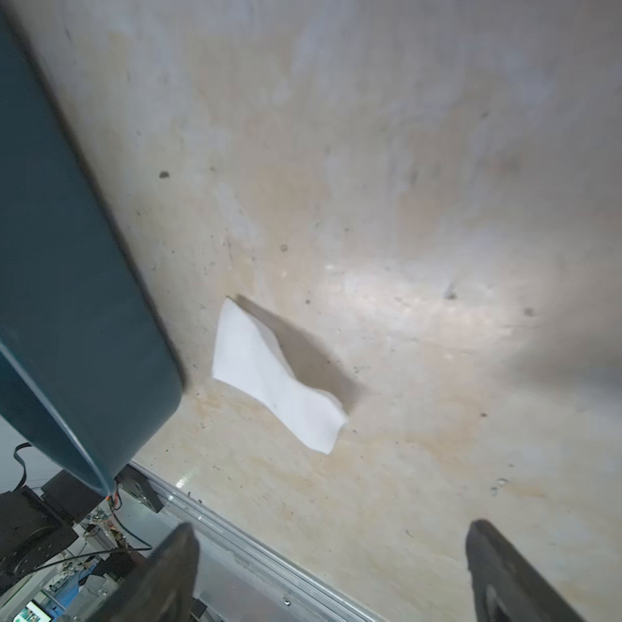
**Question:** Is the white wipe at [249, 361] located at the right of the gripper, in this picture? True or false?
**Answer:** False.

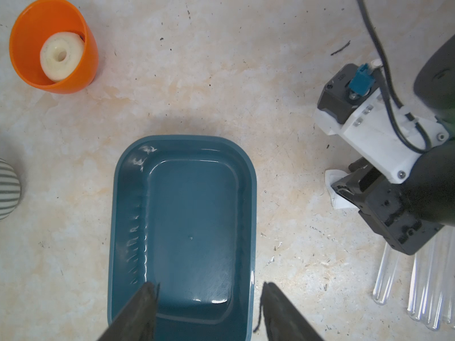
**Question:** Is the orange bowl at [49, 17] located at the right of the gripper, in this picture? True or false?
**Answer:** False.

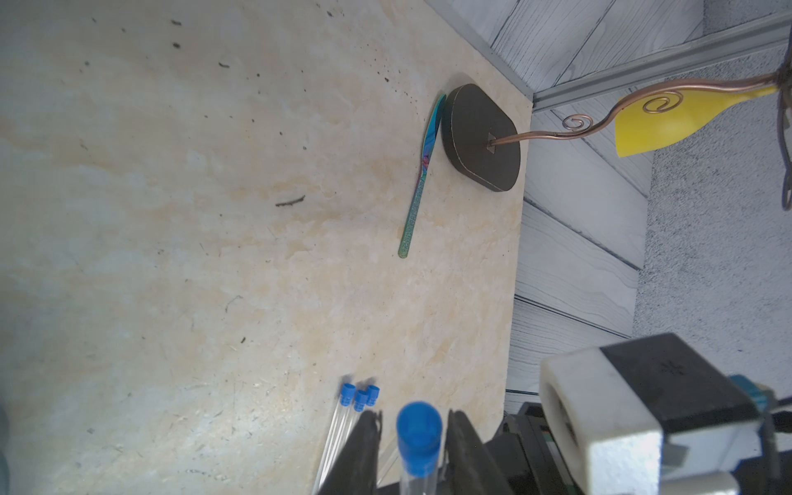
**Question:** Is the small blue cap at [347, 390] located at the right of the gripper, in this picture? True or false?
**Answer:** False.

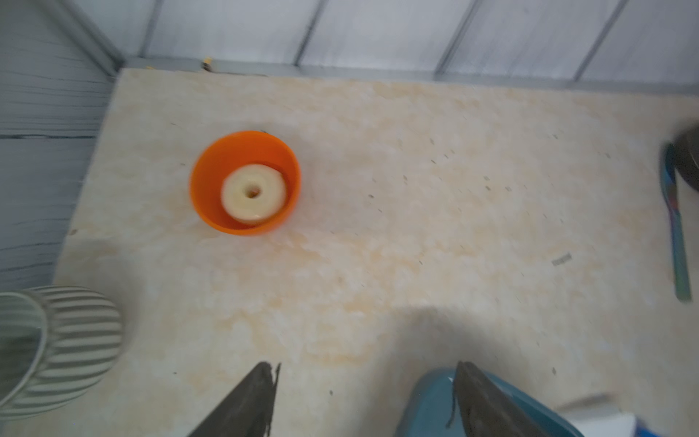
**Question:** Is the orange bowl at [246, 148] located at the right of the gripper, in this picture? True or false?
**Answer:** False.

